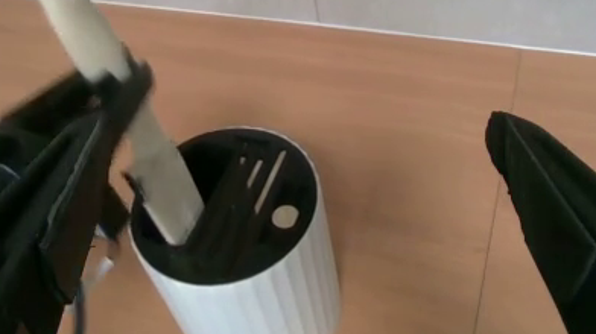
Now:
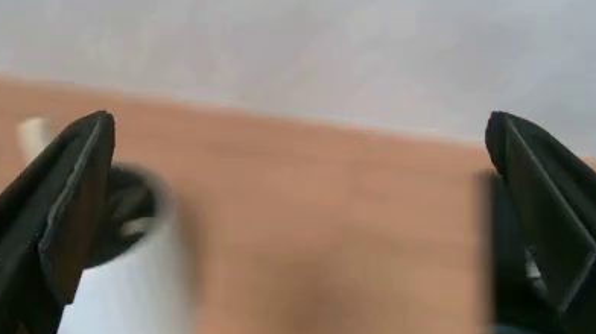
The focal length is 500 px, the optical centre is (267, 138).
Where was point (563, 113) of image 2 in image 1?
out of view
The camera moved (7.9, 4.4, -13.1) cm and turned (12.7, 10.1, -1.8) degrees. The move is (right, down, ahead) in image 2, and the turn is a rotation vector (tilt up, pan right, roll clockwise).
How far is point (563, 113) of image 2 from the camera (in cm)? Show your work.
Same point in image 1: out of view, so can't triangulate
Estimated depth ≈ 78.2 cm
